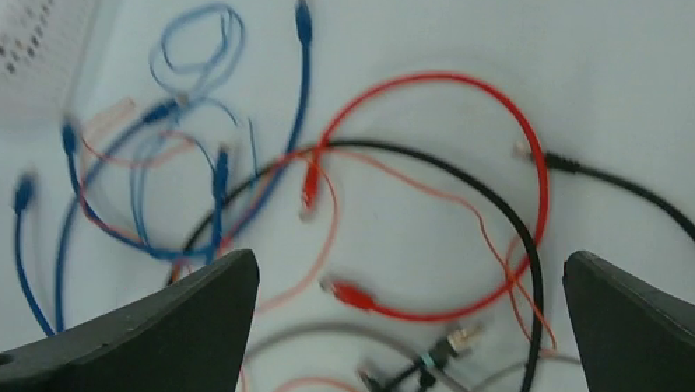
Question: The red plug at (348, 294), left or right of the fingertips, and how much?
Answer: Left by 1.7 in.

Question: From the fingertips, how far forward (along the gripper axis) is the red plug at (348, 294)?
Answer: 4.4 in.

